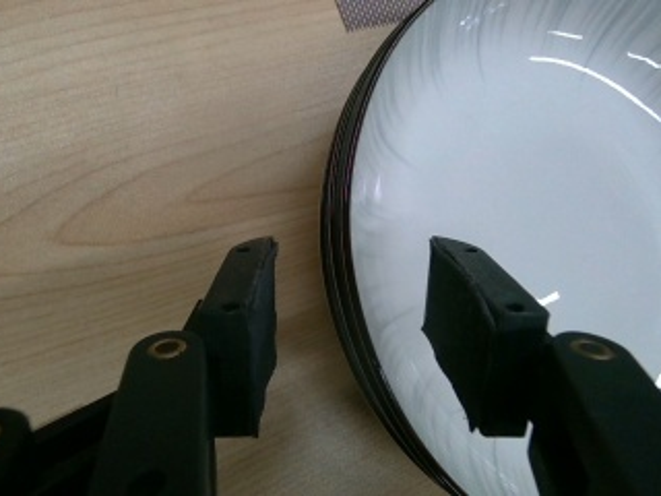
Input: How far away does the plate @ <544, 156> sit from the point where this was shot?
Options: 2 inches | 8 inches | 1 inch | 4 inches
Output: 8 inches
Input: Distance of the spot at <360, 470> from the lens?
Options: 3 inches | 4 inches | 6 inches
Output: 6 inches
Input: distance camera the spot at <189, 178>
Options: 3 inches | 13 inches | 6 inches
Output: 6 inches
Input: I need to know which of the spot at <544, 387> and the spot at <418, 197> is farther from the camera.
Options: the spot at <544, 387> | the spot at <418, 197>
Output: the spot at <418, 197>
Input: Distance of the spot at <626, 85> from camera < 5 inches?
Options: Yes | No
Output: No
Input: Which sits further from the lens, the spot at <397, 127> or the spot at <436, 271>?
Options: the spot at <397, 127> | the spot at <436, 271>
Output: the spot at <397, 127>
